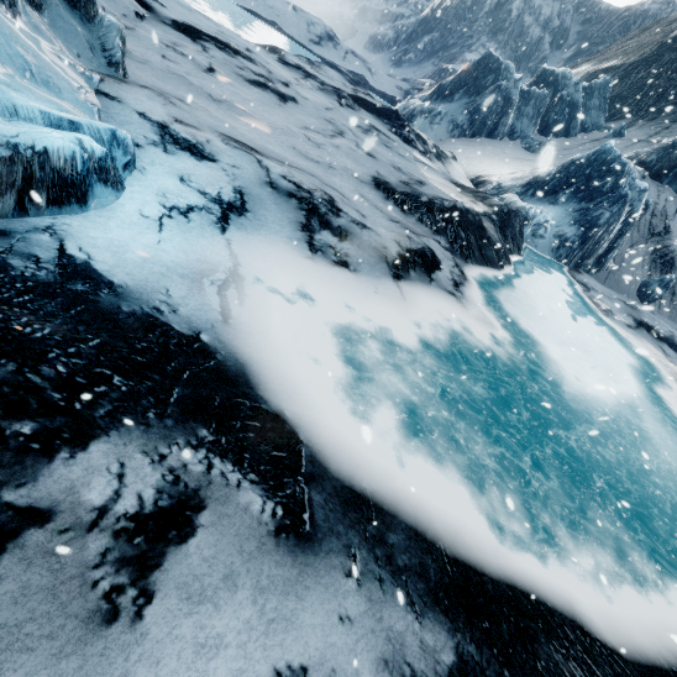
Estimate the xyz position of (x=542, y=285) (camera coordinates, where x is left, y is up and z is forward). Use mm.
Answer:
(-8462, 2197, 16295)

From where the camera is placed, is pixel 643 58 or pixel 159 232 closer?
pixel 159 232

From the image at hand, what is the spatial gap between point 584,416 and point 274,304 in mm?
7381

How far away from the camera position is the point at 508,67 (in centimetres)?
3110

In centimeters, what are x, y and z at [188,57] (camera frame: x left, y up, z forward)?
(441, 827, 1134)

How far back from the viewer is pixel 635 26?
60513 mm

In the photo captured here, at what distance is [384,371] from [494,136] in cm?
3188

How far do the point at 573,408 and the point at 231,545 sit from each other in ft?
27.9

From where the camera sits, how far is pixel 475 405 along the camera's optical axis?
669 cm

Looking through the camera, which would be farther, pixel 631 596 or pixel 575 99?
pixel 575 99

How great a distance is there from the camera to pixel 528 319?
38.8ft

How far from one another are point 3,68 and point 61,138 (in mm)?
2178

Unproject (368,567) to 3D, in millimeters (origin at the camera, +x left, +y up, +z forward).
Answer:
(-239, -1805, 3184)

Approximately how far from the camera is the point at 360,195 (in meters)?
10.8

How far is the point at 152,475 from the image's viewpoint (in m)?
2.58

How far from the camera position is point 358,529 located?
3434 mm

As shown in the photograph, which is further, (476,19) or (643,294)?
(476,19)

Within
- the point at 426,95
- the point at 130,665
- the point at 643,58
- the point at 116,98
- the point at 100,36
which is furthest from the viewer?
the point at 643,58

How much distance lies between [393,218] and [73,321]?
30.3 ft

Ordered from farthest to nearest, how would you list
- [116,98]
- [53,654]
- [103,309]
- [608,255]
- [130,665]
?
[608,255], [116,98], [103,309], [130,665], [53,654]

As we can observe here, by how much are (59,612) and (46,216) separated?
3.98 meters

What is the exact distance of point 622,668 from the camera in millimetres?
3806

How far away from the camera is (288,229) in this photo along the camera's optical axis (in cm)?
713
